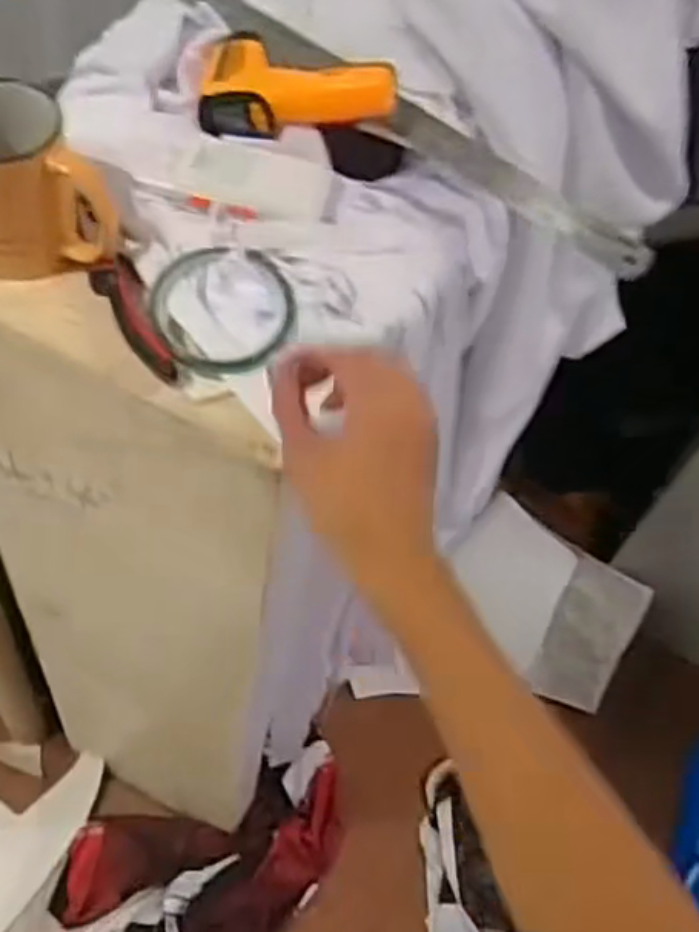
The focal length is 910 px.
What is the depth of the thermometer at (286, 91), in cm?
66.5
